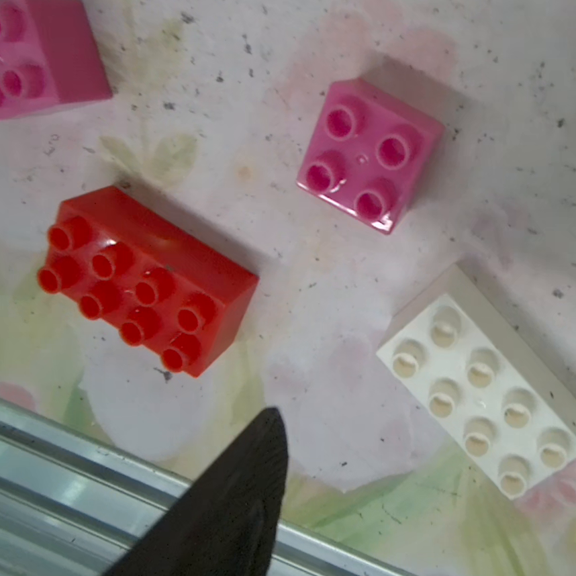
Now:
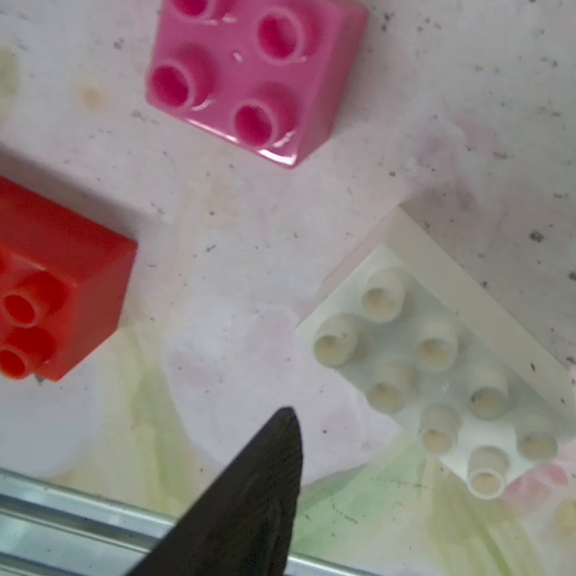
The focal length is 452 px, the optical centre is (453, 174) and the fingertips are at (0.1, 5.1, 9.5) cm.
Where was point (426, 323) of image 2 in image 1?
[473, 353]
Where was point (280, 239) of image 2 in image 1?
[364, 282]
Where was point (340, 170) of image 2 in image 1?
[414, 234]
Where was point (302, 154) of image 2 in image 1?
[394, 224]
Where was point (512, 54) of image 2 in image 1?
[544, 161]
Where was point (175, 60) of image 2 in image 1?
[323, 161]
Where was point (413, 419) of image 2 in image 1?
[459, 428]
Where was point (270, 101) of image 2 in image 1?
[382, 191]
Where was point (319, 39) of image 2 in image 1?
[417, 153]
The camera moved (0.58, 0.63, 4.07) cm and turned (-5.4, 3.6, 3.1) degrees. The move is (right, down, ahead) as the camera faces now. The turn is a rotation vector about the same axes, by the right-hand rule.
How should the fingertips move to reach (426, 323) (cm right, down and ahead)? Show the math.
In image 1: (473, 353)
Lens distortion: small
With the camera's turn undone = (473, 353) rotated by (5.4, -3.6, -3.1) degrees = (453, 305)
Disparity in x = 453 - 426 = 27 px
Pixels from centre = 453 - 453 = 0 px
Depth = (focal length × move right - pixels from centre × move ahead) / disparity = (452 × 0.58 - 0 × 4.07) / 27 = (262.16 - 0) / 27 = 262.16 / 27 = 9.7 cm
Right of the camera ≈ -0.6 cm
Down from the camera ≈ 3.0 cm
From the fingertips = (right, down, depth) - fingertips = (-0.6, 3.0, 9.7) - (0.1, 5.1, 9.5) = (-0.7, -2.1, 0.2) cm
Is that point where the fingertips would close? maybe
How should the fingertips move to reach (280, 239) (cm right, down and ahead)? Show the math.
In image 1: (364, 282)
Lens distortion: small
With the camera's turn undone = (364, 282) rotated by (5.4, -3.6, -3.1) degrees = (341, 244)
Disparity in x = 341 - 280 = 61 px
Pixels from centre = 341 - 453 = -112 px
Depth = (focal length × move right - pixels from centre × move ahead) / disparity = (452 × 0.58 - (-112) × 4.07) / 61 = (262.16 - (-455.84)) / 61 = 718 / 61 = 11.8 cm
Right of the camera = (x - centre x) × depth / focal length = (280 - 453) × 11.8 / 452 = -4.5 cm
Down from the camera = (y - centre y) × depth / focal length = (239 - 174) × 11.8 / 452 = 1.7 cm
From the fingertips = (right, down, depth) - fingertips = (-4.5, 1.7, 11.8) - (0.1, 5.1, 9.5) = (-4.6, -3.4, 2.3) cm
Is that point where the fingertips would close? no
